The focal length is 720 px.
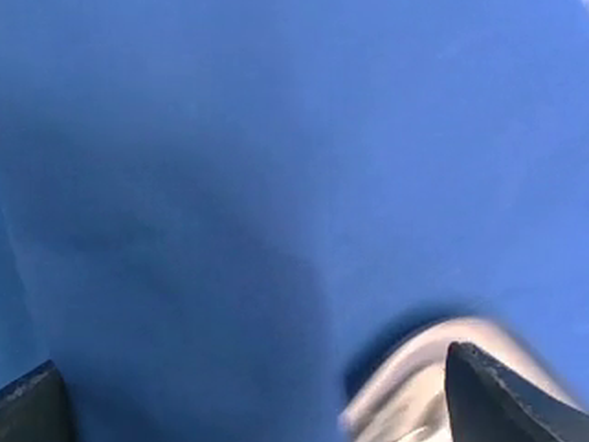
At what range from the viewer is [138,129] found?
18.5 cm

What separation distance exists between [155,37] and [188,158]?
0.032 m

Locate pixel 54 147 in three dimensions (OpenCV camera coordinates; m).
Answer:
(-0.059, -0.018, 0.177)

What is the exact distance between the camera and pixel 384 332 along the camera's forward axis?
24.0 centimetres

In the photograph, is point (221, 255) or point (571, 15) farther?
point (571, 15)

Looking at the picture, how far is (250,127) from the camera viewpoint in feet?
0.663

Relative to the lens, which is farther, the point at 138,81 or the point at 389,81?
the point at 389,81

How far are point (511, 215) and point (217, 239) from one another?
0.364 feet

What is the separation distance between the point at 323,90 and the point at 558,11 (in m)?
0.089

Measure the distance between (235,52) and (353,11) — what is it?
0.132 ft

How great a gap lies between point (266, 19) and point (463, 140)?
7.7 cm

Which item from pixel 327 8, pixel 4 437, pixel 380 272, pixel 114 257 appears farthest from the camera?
pixel 380 272

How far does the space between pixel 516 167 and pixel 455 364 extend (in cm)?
12.2

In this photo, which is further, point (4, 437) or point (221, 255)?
point (221, 255)

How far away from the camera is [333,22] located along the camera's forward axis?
21.3 centimetres

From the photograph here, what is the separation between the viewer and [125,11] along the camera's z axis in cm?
18.4

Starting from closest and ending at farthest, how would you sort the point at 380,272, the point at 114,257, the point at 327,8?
1. the point at 114,257
2. the point at 327,8
3. the point at 380,272

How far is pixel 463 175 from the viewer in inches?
9.37

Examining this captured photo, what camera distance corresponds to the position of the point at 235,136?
19.9cm

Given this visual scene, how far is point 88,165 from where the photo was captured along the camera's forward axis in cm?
17.9

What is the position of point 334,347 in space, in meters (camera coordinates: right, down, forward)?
(0.013, 0.042, 0.234)

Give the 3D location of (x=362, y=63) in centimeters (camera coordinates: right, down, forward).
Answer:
(2.1, -4.8, 21.8)

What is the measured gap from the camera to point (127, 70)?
0.184m
